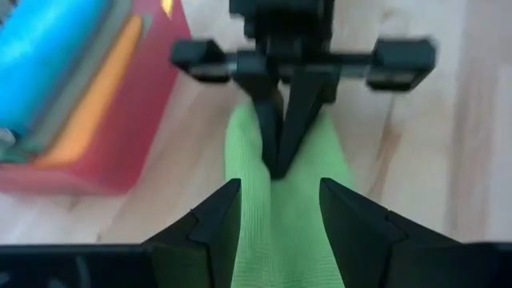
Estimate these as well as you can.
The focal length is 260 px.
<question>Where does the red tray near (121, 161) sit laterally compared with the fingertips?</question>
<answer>Left 13.1 cm.</answer>
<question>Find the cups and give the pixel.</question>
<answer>Not visible.</answer>
